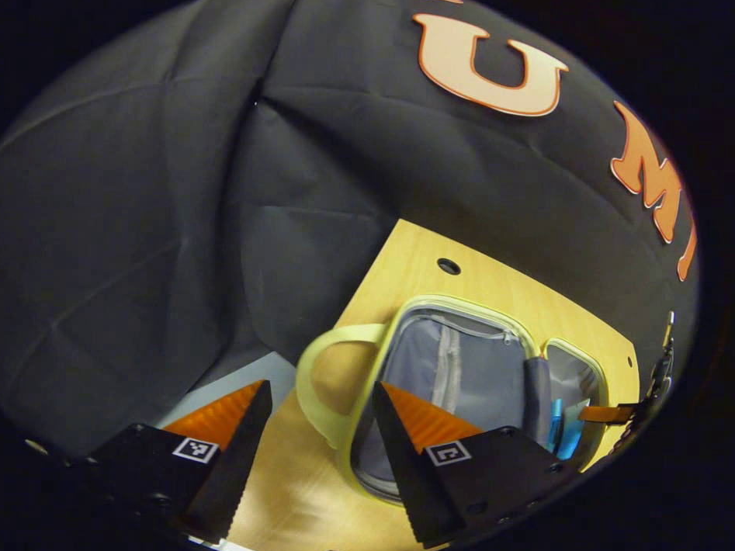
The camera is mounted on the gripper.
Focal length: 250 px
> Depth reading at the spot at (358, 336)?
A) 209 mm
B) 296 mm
B)
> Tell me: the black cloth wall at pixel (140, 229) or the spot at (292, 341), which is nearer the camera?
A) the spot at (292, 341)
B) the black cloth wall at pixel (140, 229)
B)
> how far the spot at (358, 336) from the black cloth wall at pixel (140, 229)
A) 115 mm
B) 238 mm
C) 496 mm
C)
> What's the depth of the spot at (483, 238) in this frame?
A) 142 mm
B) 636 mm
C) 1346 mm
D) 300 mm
B)
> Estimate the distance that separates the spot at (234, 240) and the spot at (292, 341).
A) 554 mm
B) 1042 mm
A)
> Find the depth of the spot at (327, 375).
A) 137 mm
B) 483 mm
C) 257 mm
C)
